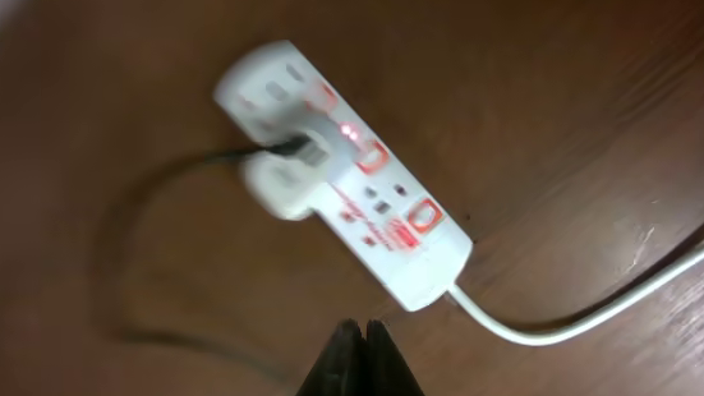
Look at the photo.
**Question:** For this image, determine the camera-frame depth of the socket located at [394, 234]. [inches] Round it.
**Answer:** 11 inches

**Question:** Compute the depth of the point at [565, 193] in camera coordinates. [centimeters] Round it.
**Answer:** 29 centimeters

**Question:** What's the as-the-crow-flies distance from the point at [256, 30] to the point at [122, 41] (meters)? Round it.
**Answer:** 0.11 meters

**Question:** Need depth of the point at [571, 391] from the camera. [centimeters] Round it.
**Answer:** 30 centimeters

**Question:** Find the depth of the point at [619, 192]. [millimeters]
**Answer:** 288 millimeters

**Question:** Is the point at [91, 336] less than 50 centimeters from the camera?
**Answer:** yes

